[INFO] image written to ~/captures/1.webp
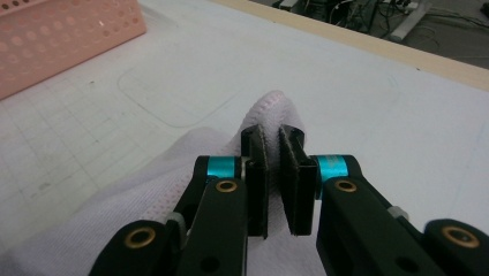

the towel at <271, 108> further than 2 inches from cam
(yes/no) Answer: yes
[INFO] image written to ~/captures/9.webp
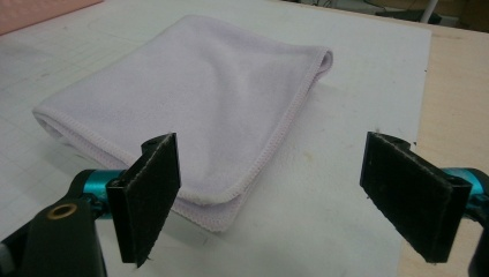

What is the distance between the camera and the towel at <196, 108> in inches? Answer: 8.3
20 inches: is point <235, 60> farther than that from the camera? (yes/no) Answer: no
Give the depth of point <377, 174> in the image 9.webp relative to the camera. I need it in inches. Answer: 3.5
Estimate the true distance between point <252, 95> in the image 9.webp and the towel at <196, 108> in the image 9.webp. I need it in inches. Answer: 1.9
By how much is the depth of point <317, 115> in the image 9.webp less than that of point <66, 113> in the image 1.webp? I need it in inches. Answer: 1.8
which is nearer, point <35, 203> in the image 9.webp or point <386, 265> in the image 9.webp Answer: point <386, 265> in the image 9.webp
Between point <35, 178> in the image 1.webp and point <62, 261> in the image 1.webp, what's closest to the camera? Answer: point <62, 261> in the image 1.webp
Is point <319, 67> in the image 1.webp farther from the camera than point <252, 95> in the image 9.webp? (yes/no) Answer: yes
